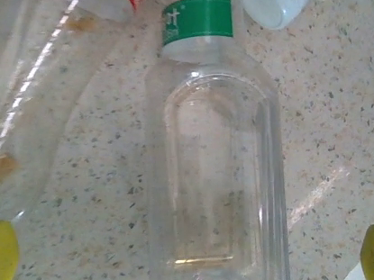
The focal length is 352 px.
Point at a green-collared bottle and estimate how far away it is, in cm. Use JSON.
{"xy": [220, 184], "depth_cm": 17.0}
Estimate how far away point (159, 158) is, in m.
0.18
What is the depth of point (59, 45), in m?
0.19
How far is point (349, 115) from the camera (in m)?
0.20
